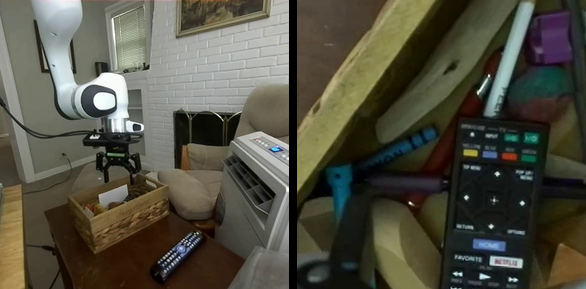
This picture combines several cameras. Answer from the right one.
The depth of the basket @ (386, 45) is 19.2 cm.
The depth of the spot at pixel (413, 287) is 30.9 cm.
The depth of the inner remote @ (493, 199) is 29.0 cm.
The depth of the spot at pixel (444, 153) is 31.2 cm.
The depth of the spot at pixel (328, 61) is 31.1 cm.
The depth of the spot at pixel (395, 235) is 30.5 cm.
